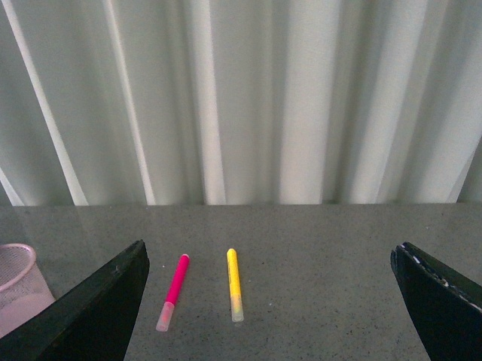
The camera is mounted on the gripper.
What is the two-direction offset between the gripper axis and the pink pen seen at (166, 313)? Left 11 cm, down 29 cm
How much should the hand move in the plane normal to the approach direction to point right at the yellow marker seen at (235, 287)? Left 2 cm, down 28 cm
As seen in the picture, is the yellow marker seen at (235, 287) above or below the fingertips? Below
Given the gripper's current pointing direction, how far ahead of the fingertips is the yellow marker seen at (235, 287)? 23 cm
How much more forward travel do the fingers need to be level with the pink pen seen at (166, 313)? 19 cm
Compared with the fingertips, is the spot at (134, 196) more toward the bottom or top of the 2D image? Top
